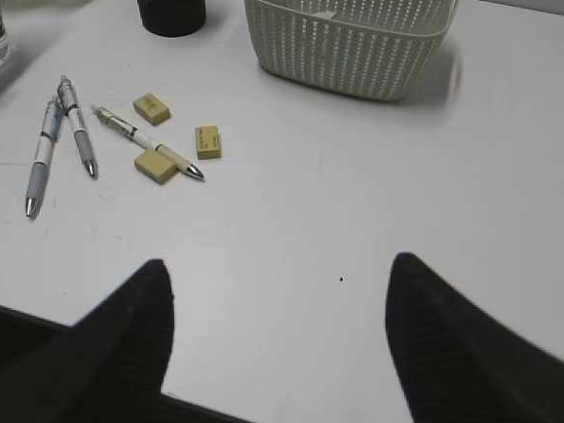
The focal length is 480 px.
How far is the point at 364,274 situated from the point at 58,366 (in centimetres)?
32.3

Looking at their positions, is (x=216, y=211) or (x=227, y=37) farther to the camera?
(x=227, y=37)

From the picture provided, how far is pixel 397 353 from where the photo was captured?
114 millimetres

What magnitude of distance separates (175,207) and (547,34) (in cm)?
50.0

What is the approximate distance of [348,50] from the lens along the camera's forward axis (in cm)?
44.9

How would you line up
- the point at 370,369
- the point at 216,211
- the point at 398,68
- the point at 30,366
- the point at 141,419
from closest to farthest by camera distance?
the point at 30,366
the point at 141,419
the point at 370,369
the point at 216,211
the point at 398,68

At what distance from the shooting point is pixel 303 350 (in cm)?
34.4

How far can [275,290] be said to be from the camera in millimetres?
370

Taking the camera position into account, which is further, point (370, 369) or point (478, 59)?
point (478, 59)

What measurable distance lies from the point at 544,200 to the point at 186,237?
0.32 m

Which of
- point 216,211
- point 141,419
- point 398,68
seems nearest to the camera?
point 141,419

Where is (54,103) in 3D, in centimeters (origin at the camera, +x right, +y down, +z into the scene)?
(-22.4, -10.6, 47.3)

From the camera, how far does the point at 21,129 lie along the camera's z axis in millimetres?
463

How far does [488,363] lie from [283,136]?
0.41 metres

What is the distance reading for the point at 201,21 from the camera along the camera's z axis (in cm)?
56.7

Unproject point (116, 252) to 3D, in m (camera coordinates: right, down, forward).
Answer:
(-0.132, 0.033, 0.387)

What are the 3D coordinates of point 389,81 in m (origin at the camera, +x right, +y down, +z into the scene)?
(0.106, -0.129, 0.471)

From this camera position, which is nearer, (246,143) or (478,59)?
(246,143)

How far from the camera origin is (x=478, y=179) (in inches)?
17.38

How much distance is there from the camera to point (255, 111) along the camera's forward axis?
19.23 inches

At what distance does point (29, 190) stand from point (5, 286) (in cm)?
8.6

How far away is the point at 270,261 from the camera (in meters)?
0.39

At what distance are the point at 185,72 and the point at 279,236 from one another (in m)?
0.23
